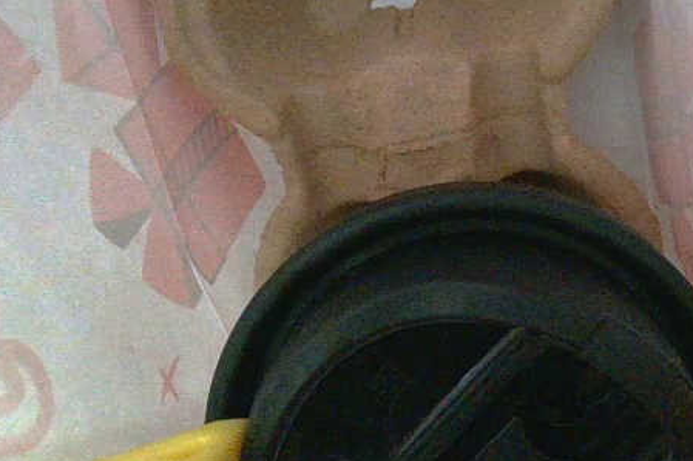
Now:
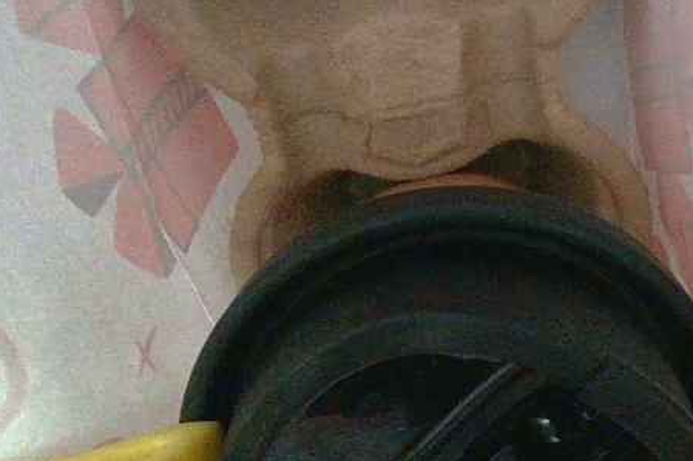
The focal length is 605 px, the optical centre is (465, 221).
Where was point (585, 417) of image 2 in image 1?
moved
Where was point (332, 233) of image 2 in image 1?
moved
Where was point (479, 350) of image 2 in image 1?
moved
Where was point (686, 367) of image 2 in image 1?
on the gripper
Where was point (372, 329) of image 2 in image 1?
moved
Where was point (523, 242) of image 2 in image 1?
moved
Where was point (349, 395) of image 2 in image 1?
moved
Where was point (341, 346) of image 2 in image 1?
moved
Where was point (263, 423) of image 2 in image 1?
moved
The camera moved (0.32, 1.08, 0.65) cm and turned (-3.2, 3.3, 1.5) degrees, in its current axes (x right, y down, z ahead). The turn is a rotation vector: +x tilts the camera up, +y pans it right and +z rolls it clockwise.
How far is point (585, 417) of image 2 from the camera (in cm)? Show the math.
Same point in image 1: it moved, so can't triangulate
Estimated depth ≈ 7.9 cm
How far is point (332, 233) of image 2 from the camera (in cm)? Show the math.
Same point in image 1: it moved, so can't triangulate
Estimated depth ≈ 8.7 cm
